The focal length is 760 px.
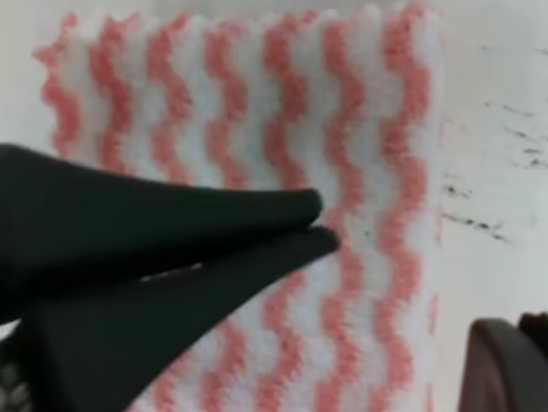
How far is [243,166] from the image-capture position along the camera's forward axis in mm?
187

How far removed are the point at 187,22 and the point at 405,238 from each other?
7.4 centimetres

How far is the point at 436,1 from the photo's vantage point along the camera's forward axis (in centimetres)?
19.2

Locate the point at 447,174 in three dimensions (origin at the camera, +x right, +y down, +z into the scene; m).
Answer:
(0.044, -0.008, 0.198)

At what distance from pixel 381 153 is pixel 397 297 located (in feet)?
0.119

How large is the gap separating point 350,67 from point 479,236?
56 mm

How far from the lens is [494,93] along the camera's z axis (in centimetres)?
19.3

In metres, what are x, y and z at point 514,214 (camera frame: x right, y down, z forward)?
(0.060, 0.002, 0.197)

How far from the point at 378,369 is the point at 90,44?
0.356 feet

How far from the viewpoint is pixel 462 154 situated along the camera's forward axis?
0.644 ft

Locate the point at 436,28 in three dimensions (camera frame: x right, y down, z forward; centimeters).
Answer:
(3.7, -4.1, 18.0)

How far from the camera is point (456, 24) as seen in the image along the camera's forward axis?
0.631 feet

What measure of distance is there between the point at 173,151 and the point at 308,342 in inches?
2.33

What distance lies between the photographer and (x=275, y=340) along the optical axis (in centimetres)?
19.8

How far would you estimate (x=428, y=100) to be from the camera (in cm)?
17.9

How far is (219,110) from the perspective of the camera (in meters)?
0.185

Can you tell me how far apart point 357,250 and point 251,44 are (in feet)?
0.182

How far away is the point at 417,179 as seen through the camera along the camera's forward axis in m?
0.183
